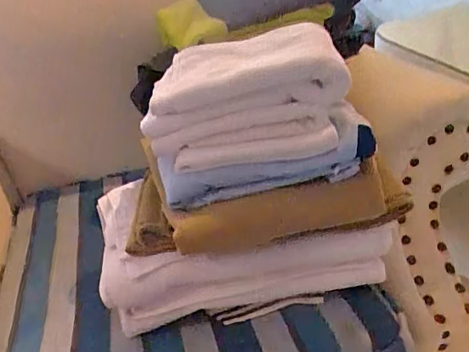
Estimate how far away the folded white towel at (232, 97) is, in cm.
64.6
